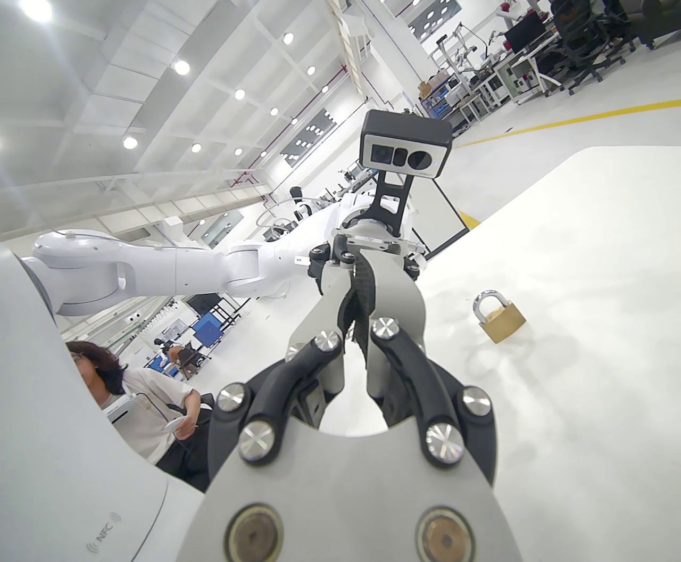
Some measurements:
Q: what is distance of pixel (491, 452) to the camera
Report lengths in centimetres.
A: 6.0 cm
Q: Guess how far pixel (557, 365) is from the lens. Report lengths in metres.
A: 0.229 m
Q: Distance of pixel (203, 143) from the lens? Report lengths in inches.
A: 203.3 in
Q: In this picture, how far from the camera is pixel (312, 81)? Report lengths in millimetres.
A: 6131 mm
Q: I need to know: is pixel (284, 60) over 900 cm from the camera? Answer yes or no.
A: no
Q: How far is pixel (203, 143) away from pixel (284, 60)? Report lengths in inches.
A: 93.0 in
